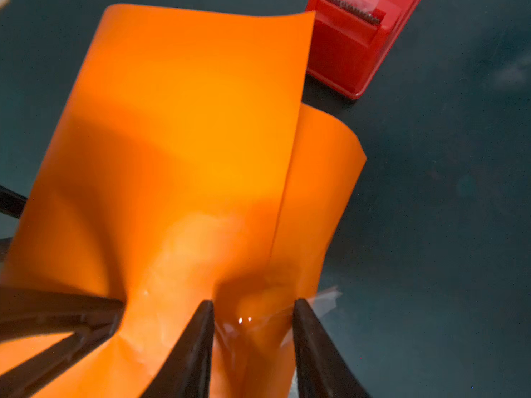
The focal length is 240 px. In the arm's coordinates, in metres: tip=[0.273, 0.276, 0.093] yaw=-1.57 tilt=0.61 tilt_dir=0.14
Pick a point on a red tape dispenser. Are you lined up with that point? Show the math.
Red tape dispenser: pixel (364, 2)
Spot straight below the gripper: (248, 312)
Gap right in the image ≈ 0.055 m
Gap up in the image ≈ 0.130 m
Image right, in the arm's axes = (cos(yaw), sin(yaw)) = (cos(-1.57), sin(-1.57)) = (0.001, -1.000)
Image up, in the arm's axes = (-sin(yaw), cos(yaw)) = (1.000, 0.001)
Move = gap right × image right + gap up × image up = 0.055 × (0.001, -1.000) + 0.130 × (1.000, 0.001) = (0.130, -0.055) m
New position = tip + move = (0.273, 0.276) + (0.130, -0.055) = (0.403, 0.221) m
Distance to move = √(0.130² + (-0.055)²) = 0.141 m
Lined up (within 0.02 m)? 0.141 ≥ 0.02, so no
